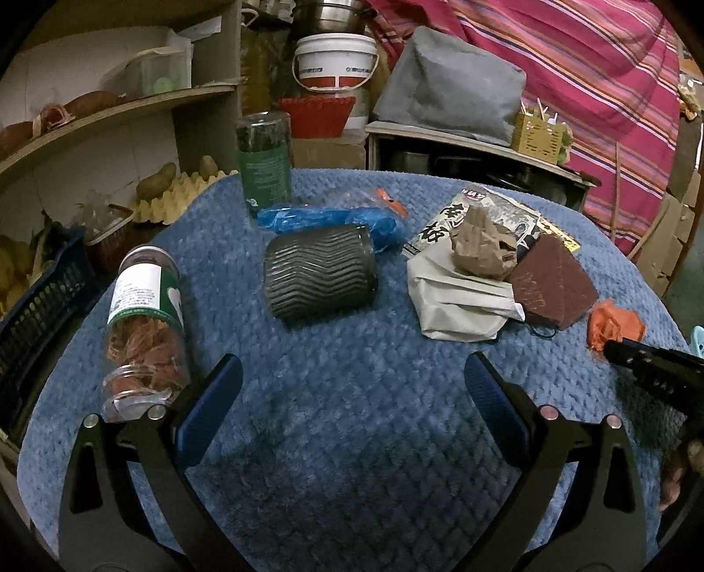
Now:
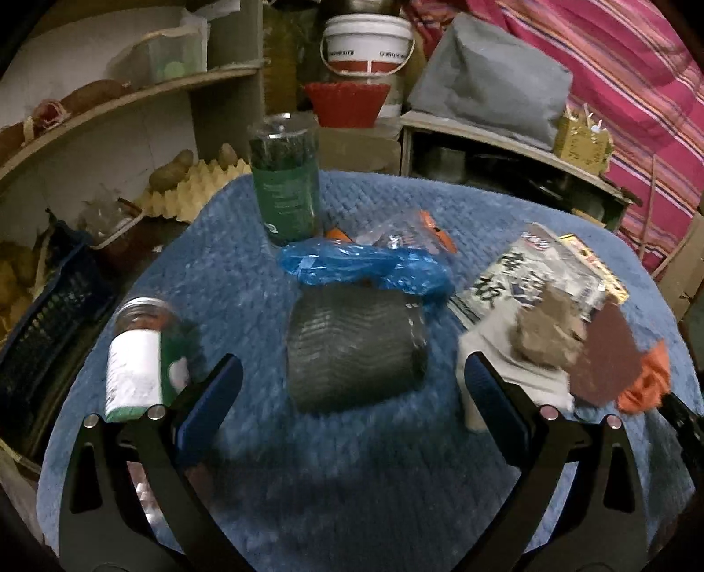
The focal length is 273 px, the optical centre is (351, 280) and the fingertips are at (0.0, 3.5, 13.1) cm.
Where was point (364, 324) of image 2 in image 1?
[326, 249]
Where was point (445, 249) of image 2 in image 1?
[397, 213]
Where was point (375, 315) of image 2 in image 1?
[334, 241]
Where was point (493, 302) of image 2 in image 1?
[437, 240]
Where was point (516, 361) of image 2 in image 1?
[459, 273]
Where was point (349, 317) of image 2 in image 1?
[313, 244]
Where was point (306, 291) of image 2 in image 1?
[280, 235]
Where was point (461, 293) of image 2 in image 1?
[411, 240]
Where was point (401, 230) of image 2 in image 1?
[359, 200]
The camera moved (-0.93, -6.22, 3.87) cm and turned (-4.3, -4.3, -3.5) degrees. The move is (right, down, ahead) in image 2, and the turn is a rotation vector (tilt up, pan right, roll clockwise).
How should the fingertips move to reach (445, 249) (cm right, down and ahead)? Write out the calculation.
Same point in image 1: (397, 213)
Lens distortion: small
Corrected for the turn = (397, 213) rotated by (4.3, 4.3, 3.5) degrees = (424, 193)
Parallax in y = 193 - 249 = -56 px
Pixels from centre = 193 - 280 = -87 px
Depth = (focal length * move down - pixels from centre * move ahead) / parallax = (273 * (-6.22) - (-87) * 3.87) / (-56) = (-1698.06 - (-336.69)) / (-56) = -1361.37 / (-56) = 24.3 cm
Right of the camera: about 8.7 cm
Down from the camera: about -2.9 cm
From the fingertips = (right, down, depth) - fingertips = (8.7, -2.9, 24.3) - (0.0, 3.5, 13.1) = (8.7, -6.4, 11.2) cm
Would the fingertips close on that exact spot? no
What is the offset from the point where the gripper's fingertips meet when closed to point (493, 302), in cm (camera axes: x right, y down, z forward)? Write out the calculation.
Same point in image 1: (437, 240)
Lens distortion: noticeable, but triangulation still works here
Corrected for the turn = (437, 240) rotated by (4.3, 4.3, 3.5) degrees = (465, 224)
Parallax in y = 224 - 302 = -78 px
Pixels from centre = 224 - 280 = -56 px
Depth = (focal length * move down - pixels from centre * move ahead) / parallax = (273 * (-6.22) - (-56) * 3.87) / (-78) = (-1698.06 - (-216.72)) / (-78) = -1481.34 / (-78) = 19.0 cm
Right of the camera: about 10.9 cm
Down from the camera: about 1.7 cm
From the fingertips = (right, down, depth) - fingertips = (10.9, 1.7, 19.0) - (0.0, 3.5, 13.1) = (10.9, -1.8, 5.9) cm
Would the fingertips close on that exact spot? no
